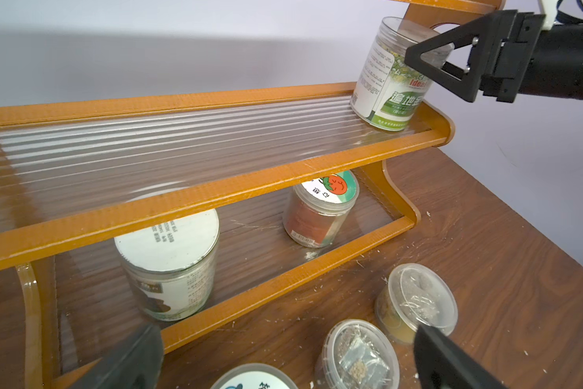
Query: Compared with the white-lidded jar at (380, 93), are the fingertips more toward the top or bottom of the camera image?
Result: bottom
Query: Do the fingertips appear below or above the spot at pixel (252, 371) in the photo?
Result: above
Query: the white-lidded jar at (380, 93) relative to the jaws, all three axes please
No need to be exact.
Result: 117 mm to the right; 23 mm up; 260 mm forward
